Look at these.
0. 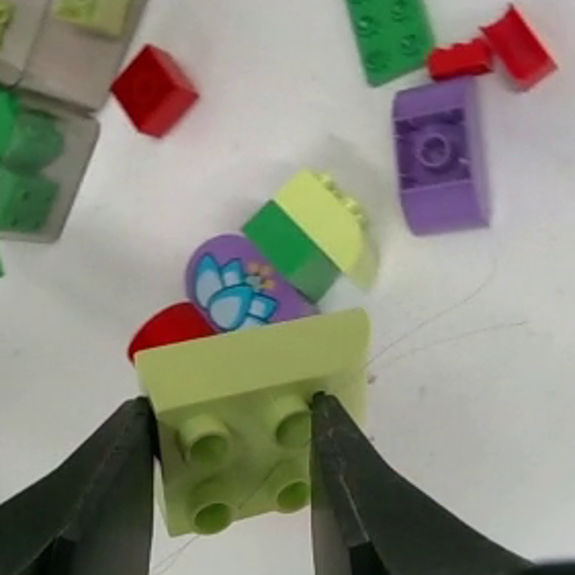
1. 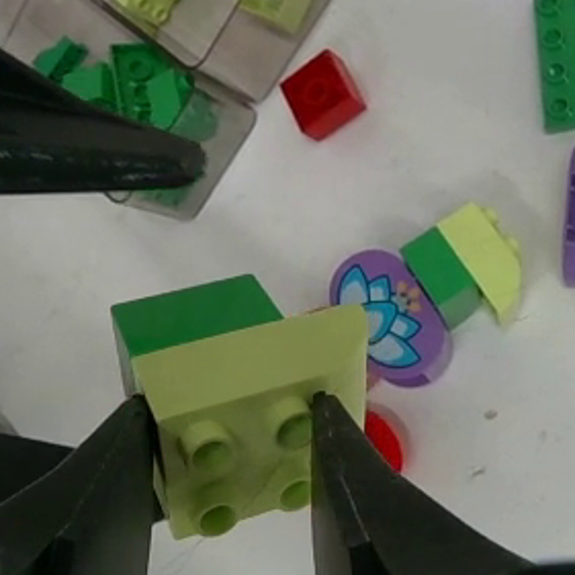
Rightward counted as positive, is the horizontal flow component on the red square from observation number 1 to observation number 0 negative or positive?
negative
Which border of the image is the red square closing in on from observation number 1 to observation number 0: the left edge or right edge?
left edge
